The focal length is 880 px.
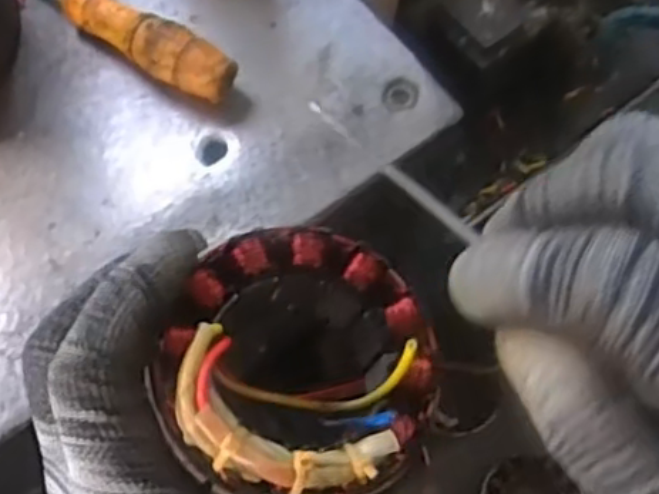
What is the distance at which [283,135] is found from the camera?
18.21 inches

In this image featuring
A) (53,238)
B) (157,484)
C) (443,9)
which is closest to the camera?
(157,484)

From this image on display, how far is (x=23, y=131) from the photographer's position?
0.47m

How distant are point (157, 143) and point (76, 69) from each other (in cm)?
6.6

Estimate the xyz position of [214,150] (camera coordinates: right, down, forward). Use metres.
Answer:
(-0.060, -0.051, 0.463)

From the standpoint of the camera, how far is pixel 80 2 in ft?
1.54

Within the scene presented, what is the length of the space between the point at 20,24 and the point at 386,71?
205mm

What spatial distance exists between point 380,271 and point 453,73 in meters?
0.36

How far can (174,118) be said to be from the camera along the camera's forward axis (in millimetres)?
470

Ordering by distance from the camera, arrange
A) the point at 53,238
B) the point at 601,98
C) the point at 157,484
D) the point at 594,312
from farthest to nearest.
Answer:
the point at 601,98 → the point at 53,238 → the point at 157,484 → the point at 594,312

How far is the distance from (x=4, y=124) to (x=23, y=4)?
77mm

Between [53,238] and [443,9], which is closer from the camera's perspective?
[53,238]

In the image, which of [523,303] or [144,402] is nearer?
[523,303]

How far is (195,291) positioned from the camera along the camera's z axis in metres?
0.26

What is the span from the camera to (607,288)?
0.18 m

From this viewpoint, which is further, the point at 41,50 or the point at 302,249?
the point at 41,50

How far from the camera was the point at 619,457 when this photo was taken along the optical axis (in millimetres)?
193

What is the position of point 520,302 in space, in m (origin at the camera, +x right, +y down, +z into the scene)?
(0.042, 0.012, 0.192)

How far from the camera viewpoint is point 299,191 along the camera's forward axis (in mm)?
450

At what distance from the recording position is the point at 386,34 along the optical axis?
19.18 inches

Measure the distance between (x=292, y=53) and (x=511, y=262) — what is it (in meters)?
0.31

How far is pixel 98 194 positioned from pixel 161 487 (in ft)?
0.82

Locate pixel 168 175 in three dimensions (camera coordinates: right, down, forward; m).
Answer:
(-0.083, -0.037, 0.457)
